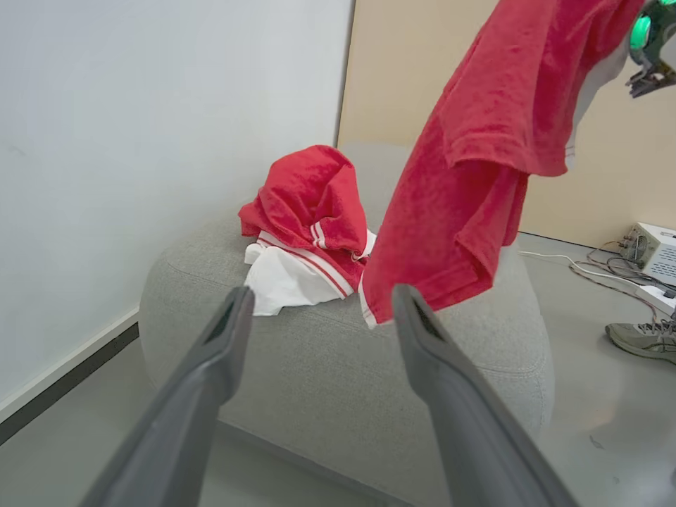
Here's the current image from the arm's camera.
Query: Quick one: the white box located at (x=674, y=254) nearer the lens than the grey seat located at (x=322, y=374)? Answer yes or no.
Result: no
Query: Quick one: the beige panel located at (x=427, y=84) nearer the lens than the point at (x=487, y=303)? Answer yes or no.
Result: no
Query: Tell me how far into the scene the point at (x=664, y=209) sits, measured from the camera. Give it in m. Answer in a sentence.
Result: Looking through the camera, the point at (x=664, y=209) is about 1.381 m away.
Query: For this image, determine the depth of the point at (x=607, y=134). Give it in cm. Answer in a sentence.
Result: The range from the camera to the point at (x=607, y=134) is 135.1 cm.
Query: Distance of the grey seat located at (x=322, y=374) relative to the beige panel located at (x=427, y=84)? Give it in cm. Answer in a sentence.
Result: The 3D distance between the beige panel located at (x=427, y=84) and the grey seat located at (x=322, y=374) comes to 116.6 cm.
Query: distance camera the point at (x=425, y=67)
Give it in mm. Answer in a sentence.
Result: Looking through the camera, the point at (x=425, y=67) is about 1213 mm away.
